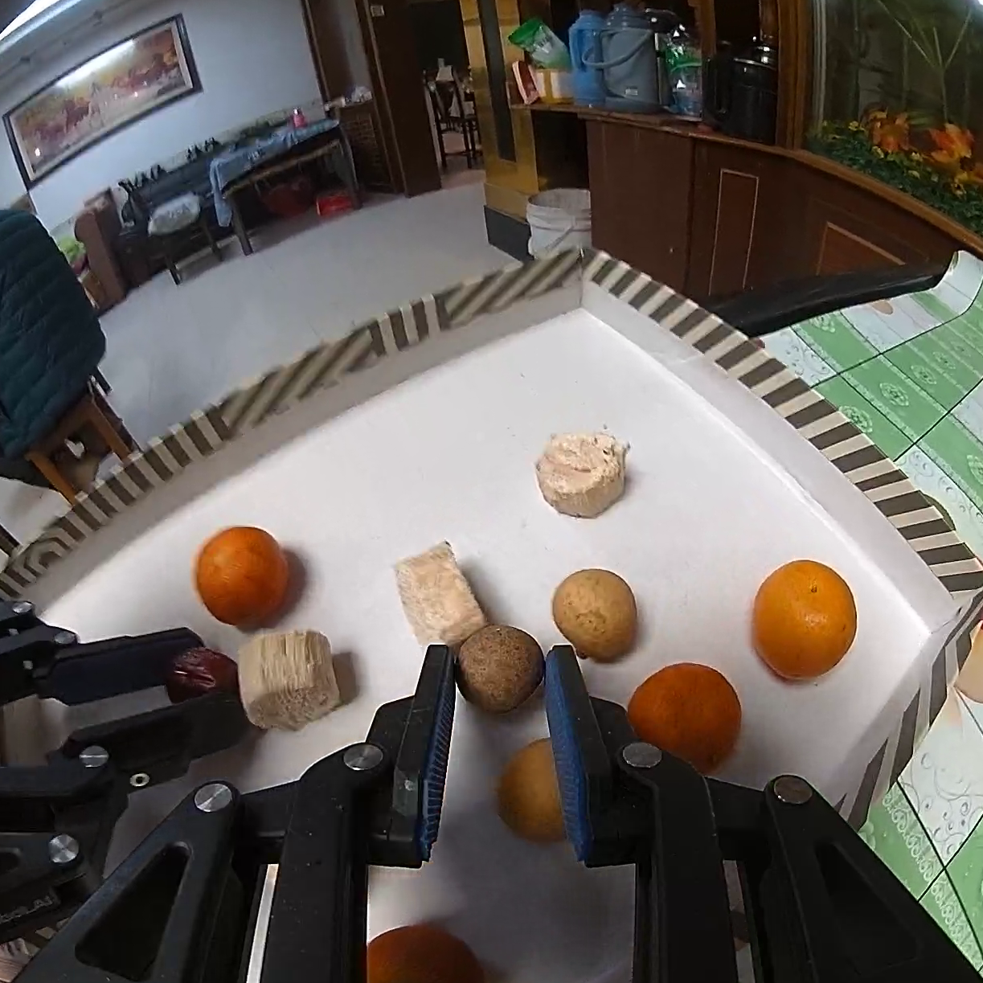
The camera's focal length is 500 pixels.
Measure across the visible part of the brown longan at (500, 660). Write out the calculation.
Physical span ≈ 2.3 cm
Edge pixels: (500, 624), (500, 714)
Span in pixels = 714 - 624 = 90 px
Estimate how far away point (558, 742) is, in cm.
9.6
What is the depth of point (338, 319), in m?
1.864
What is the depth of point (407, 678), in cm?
14.1
